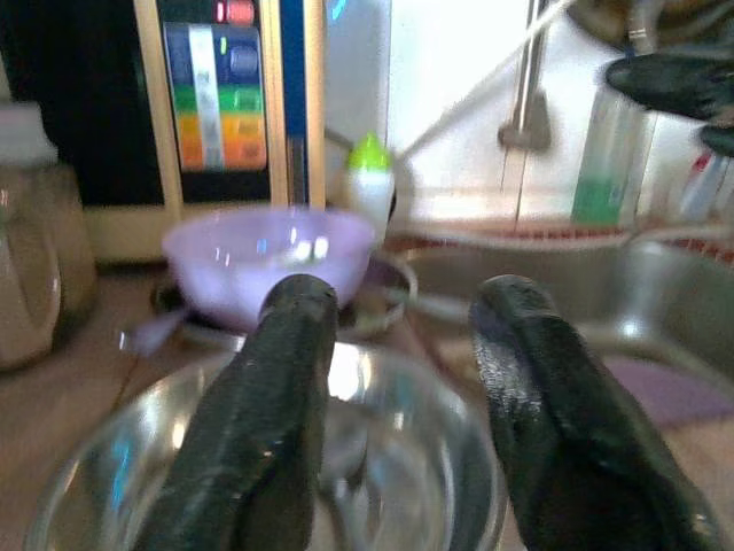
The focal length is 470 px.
Is the spot at <715, 352> at less than 0.8 m from the camera?
a: Yes b: No
Answer: a
At what distance from the camera does the spot at <161, 179> appear?
a: 0.372 m b: 0.735 m
Answer: a
Which sits in front relative to the camera, the spot at <621, 147> or the spot at <64, 198>?
a: the spot at <621, 147> b: the spot at <64, 198>
Answer: b
Report the depth value at the spot at <697, 171>.
a: 2.669 m b: 1.249 m c: 0.273 m d: 0.584 m
Answer: d
What distance separates the spot at <630, 189> from the camera?
a: 0.305 m b: 0.141 m c: 0.660 m d: 0.065 m
Answer: c
Depth to the spot at <670, 176>, please.
a: 0.292 m b: 2.695 m c: 0.612 m d: 1.284 m
Answer: c
The spot at <630, 189> and the spot at <621, 147>: distance?
a: 0.262 m b: 0.405 m c: 0.170 m d: 0.110 m
Answer: d
Taking depth into account, what's the distance between the spot at <670, 176> and the spot at <64, 198>?
a: 0.331 m b: 0.684 m c: 2.930 m d: 1.416 m
Answer: b
